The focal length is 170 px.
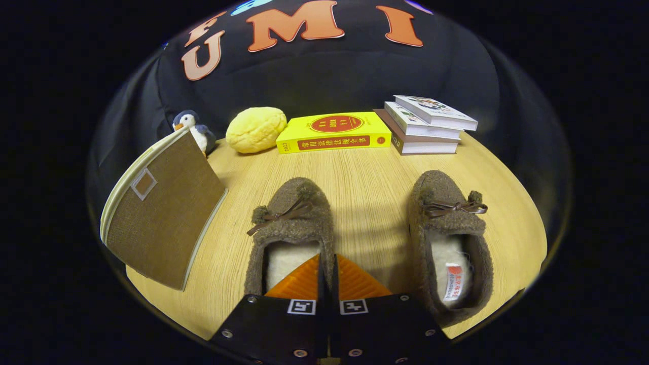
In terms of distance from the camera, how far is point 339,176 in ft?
0.975

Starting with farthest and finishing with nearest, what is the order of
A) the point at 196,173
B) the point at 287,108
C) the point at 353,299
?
the point at 287,108
the point at 196,173
the point at 353,299

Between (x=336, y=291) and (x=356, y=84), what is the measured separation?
2.163ft

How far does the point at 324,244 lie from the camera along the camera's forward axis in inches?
5.22

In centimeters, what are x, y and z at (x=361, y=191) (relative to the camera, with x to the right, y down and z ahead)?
(5.1, 0.4, 26.3)

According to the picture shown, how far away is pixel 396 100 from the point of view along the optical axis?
0.443m

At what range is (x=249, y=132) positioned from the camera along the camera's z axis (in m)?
0.333

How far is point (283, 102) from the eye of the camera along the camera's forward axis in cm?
54.8

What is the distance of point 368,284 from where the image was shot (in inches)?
3.55

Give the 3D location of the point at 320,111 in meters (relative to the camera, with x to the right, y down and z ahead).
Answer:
(-0.033, -0.347, 0.579)

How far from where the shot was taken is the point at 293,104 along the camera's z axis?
55.7cm

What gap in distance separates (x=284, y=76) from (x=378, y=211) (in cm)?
61.2

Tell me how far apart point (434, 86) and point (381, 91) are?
0.823ft

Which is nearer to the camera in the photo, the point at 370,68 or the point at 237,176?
the point at 237,176

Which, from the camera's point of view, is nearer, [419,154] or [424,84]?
[419,154]

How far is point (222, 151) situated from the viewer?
1.514 feet

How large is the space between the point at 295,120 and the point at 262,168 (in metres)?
0.215

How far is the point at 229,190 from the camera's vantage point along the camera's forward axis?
296 millimetres

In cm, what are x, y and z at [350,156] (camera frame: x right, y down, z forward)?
(4.4, -7.8, 34.3)

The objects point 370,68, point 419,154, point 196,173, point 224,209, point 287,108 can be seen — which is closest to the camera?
point 196,173

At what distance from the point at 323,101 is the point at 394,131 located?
35.3 centimetres

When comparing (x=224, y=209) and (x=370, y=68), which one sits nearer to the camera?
(x=224, y=209)

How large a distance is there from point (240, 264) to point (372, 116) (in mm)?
490
